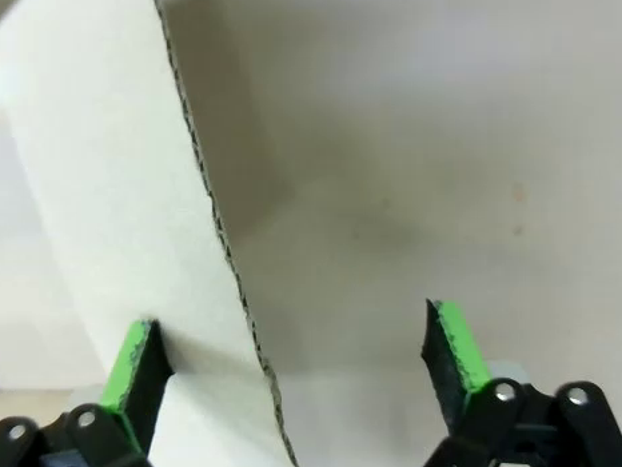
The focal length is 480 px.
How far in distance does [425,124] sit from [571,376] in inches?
8.29

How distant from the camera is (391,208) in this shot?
0.273 m

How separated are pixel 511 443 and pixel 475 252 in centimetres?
19.6

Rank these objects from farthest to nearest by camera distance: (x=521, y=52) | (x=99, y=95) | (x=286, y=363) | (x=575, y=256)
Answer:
(x=286, y=363), (x=575, y=256), (x=521, y=52), (x=99, y=95)

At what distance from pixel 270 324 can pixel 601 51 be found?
262 mm

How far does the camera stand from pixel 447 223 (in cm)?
27.3

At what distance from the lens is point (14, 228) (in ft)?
0.967

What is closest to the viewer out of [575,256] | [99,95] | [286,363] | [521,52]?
[99,95]

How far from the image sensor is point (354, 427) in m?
0.335

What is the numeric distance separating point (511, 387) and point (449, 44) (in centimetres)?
19.4

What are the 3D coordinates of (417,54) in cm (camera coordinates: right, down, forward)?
(5.7, -9.4, 24.1)

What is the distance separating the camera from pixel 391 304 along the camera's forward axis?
0.295 metres

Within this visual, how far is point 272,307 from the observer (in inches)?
11.94

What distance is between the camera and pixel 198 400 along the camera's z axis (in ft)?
0.484

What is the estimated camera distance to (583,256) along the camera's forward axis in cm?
27.2

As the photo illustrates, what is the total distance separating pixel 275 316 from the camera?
30.6cm

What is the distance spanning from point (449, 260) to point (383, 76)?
113 millimetres

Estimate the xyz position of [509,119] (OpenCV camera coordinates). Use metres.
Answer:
(0.110, -0.061, 0.248)

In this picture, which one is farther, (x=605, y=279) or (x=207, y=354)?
(x=605, y=279)

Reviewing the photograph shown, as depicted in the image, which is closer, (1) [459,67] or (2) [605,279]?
(1) [459,67]

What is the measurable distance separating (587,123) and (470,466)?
0.773ft

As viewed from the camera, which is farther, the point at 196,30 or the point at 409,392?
the point at 409,392

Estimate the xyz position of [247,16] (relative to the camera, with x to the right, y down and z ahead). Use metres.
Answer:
(-0.033, -0.116, 0.241)
